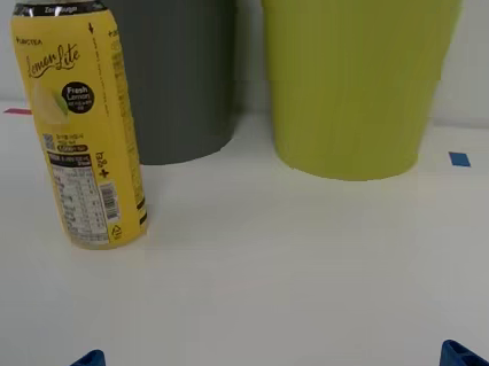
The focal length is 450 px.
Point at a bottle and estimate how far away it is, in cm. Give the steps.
Pixel: (69, 57)
Opposite edges: (27, 94), (124, 74)
Apparent size = √((124 − 27)² + (94 − 74)²) = 99 px
Physical size ≈ 6.0 cm
Distance from the camera = focal length × physical size / apparent size = 450 × 6.0 / 99 = 27.3 cm
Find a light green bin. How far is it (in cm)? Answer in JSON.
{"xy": [358, 22], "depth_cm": 35.5}
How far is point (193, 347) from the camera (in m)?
0.26
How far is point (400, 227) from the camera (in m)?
0.37
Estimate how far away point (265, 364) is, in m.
0.25
